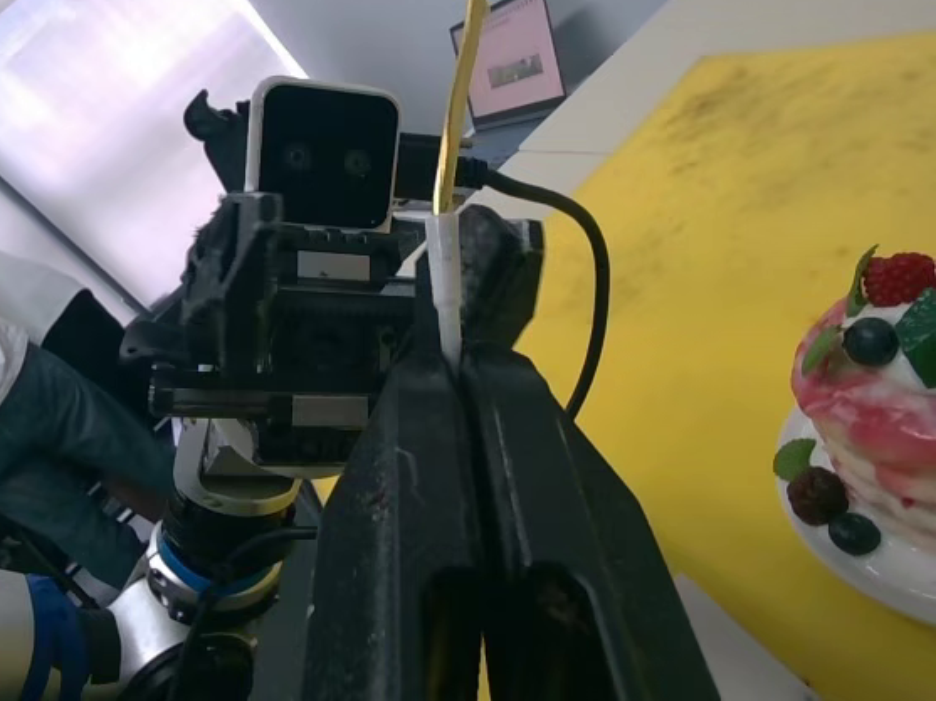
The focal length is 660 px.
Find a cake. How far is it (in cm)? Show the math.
Location: (862, 377)
Edges: (863, 256), (863, 501)
Size in the image = 501 - 256 = 245 px
Real size: about 8.0 cm
Distance = focal length * real size / size in the image = 660 * 8.0 / 245 = 21.6 cm
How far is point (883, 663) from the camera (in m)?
0.200
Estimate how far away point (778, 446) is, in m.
0.259
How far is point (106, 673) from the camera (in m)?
0.303
